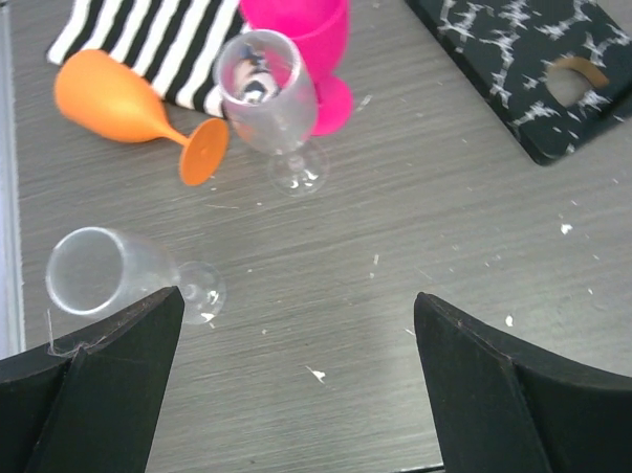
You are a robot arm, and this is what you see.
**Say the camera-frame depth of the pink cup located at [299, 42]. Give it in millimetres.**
The pink cup located at [299, 42] sits about 290 mm away.

